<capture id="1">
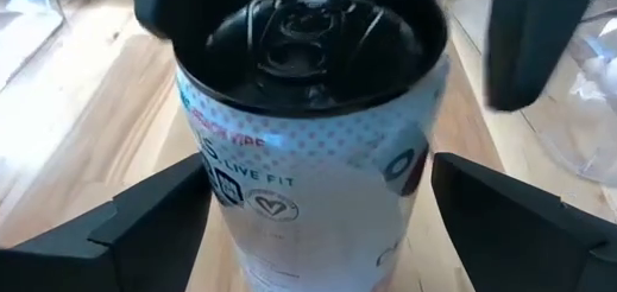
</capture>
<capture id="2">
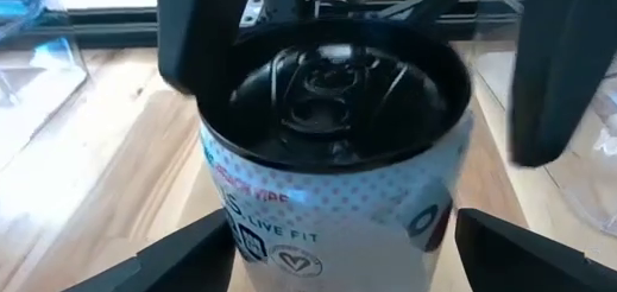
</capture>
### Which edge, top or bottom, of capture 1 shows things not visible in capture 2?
bottom

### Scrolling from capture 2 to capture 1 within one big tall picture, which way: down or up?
down

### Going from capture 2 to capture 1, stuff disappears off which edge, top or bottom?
top

